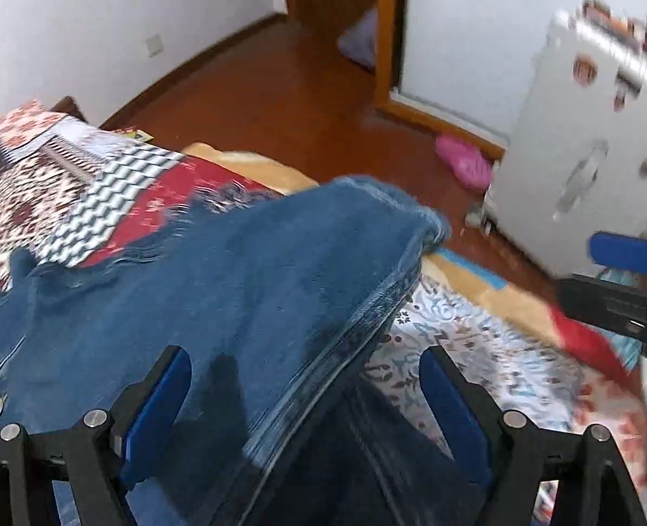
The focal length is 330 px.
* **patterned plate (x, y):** Not found.
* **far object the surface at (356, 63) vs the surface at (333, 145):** surface at (356, 63)
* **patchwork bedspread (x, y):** (49, 195)
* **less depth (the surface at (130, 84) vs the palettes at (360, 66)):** Not visible.
